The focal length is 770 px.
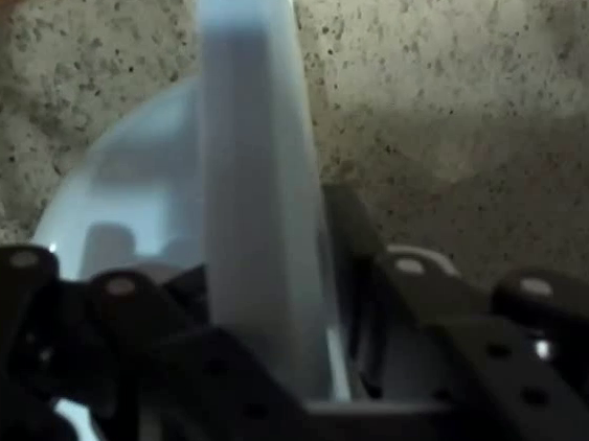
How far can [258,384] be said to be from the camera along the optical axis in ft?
0.32

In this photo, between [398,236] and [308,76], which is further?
[398,236]

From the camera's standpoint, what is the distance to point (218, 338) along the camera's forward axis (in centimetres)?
10.5

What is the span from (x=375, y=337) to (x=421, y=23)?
0.25 m

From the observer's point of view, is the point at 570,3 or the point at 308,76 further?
the point at 570,3

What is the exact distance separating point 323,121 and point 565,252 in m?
0.16

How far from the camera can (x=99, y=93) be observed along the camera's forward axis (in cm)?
28.6

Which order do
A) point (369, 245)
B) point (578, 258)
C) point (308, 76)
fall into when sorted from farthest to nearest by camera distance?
point (578, 258), point (308, 76), point (369, 245)

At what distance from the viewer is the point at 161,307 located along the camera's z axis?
0.12 meters

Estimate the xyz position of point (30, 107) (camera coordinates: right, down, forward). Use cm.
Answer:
(-9.8, -4.2, 27.3)

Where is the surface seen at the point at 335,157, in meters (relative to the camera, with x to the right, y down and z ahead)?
(0.017, -0.028, 0.346)

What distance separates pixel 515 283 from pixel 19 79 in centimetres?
20.3

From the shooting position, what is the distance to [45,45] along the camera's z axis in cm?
27.2

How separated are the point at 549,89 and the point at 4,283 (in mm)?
346

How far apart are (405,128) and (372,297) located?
240mm

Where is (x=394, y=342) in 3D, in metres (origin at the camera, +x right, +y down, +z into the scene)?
(0.015, 0.019, 0.125)

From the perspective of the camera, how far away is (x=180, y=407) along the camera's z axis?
0.306 feet

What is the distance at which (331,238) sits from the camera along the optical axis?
0.15m

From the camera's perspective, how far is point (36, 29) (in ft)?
0.88

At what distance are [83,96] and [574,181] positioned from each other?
265 millimetres

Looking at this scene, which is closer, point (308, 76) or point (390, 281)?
point (390, 281)

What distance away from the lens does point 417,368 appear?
0.379ft

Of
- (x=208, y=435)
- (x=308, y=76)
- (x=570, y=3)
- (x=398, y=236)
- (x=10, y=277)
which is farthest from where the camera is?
(x=570, y=3)
